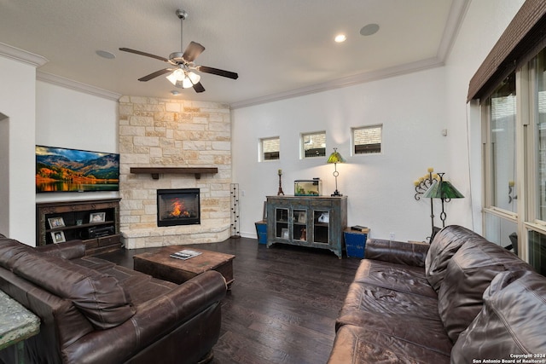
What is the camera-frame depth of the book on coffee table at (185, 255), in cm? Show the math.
Opposite edges: (169, 256), (201, 253)
Physical size parallel to the image plane ≈ 38.5 cm
Size in the image = √((201 - 169)² + (256 - 253)²) = 32 px
Focal length ≈ 220 px
Depth = focal length × physical size / size in the image = 220 × 38.5 / 32 = 264.7 cm
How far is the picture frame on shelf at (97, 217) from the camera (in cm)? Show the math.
Opposite edges: (89, 217), (105, 217)
Physical size parallel to the image plane ≈ 31.7 cm
Size in the image = 105 - 89 = 16 px
Depth = focal length × physical size / size in the image = 220 × 31.7 / 16 = 435.9 cm
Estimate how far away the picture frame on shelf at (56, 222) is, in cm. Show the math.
Opposite edges: (48, 223), (64, 221)
Physical size parallel to the image plane ≈ 27.7 cm
Size in the image = √((64 - 48)² + (223 - 221)²) = 16 px
Depth = focal length × physical size / size in the image = 220 × 27.7 / 16 = 380.9 cm
